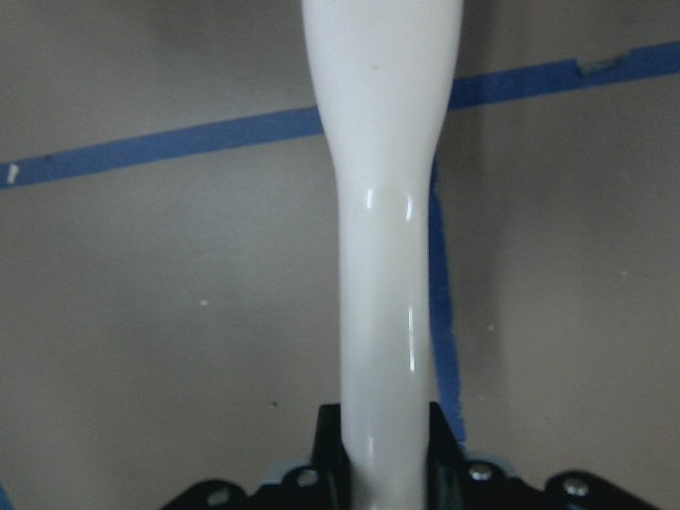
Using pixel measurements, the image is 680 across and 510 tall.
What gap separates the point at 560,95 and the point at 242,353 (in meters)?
0.159

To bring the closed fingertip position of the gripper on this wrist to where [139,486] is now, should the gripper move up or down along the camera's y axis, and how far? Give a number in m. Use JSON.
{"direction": "down", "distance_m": 0.059}

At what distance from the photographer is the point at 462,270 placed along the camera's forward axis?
0.192m

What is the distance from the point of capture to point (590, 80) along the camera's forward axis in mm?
164

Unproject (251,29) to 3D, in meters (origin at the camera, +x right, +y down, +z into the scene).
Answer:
(-0.030, -0.077, 0.166)

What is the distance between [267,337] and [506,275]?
10.1 centimetres

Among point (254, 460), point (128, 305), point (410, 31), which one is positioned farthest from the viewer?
point (254, 460)

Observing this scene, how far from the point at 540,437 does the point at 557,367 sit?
3.7 cm

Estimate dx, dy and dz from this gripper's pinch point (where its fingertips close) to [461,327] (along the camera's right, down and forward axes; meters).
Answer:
(0.037, -0.029, 0.041)

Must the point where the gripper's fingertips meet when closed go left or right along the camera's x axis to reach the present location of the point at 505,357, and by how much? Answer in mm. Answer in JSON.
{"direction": "right", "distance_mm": 56}

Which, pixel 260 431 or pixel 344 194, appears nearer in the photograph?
pixel 344 194

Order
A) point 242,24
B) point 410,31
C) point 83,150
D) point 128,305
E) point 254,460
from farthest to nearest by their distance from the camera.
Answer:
1. point 254,460
2. point 128,305
3. point 83,150
4. point 242,24
5. point 410,31

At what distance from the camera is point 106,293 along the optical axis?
20.9cm

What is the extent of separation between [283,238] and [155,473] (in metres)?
0.144

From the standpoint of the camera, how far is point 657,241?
18.2 cm

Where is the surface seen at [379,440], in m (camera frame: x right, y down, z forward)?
(0.009, 0.044, 0.119)

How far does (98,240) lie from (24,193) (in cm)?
3.3

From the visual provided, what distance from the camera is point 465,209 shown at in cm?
18.3

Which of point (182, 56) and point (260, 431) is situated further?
point (260, 431)

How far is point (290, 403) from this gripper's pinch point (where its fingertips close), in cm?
7.2

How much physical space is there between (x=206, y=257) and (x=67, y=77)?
8.2cm

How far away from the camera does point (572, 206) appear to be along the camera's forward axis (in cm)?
18.0

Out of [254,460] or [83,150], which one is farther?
[254,460]

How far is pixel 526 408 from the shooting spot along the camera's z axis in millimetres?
214

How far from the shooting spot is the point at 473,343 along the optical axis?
204 mm

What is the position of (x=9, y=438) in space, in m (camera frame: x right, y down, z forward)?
(-0.166, 0.091, 0.245)

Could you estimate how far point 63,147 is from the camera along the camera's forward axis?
18.7 cm
